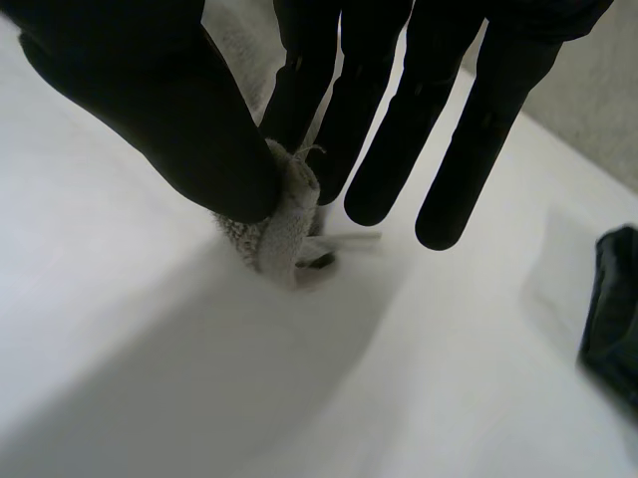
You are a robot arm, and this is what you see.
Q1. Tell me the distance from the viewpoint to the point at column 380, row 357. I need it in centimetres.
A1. About 18.7 centimetres

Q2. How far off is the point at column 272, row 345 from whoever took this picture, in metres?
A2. About 0.169 metres

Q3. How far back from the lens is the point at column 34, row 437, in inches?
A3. About 5.0 inches

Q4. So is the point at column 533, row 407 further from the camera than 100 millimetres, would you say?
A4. Yes

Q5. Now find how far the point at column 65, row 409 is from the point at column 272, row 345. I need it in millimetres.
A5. About 77 millimetres

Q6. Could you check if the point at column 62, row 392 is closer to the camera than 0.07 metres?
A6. No

